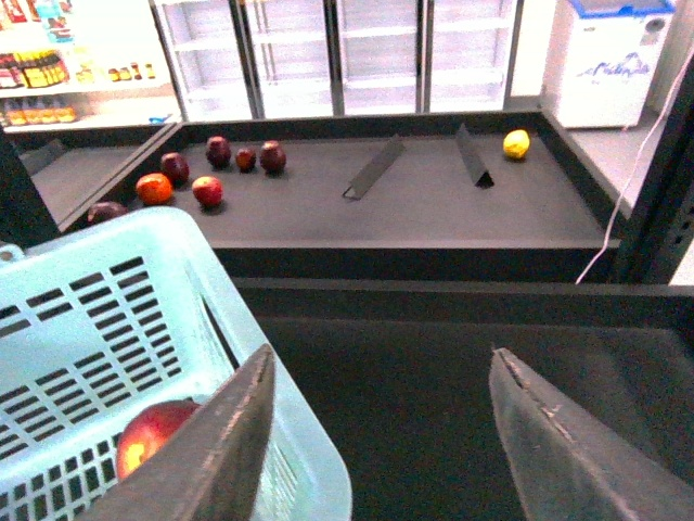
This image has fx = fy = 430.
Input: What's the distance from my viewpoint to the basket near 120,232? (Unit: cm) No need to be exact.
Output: About 33 centimeters.
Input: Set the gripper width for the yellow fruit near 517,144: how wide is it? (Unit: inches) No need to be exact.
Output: About 3 inches.
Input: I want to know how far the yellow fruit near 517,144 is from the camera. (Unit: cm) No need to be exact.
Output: About 114 centimeters.
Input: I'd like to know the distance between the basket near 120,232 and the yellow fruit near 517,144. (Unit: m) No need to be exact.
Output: About 1.07 meters.
